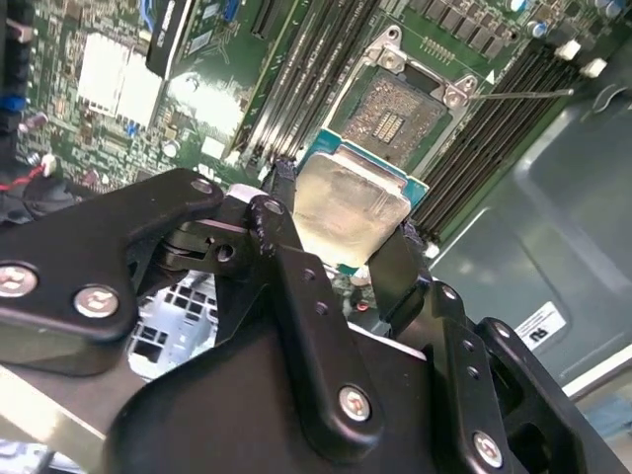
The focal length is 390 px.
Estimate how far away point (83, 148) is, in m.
0.265
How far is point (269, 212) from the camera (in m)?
0.108
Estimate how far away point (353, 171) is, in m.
0.133
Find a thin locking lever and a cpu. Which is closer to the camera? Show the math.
Thin locking lever: at (517, 94), depth: about 23.6 cm
Cpu: at (351, 197), depth: about 13.9 cm
Compare the depths: 13.9 < 23.6
Answer: cpu
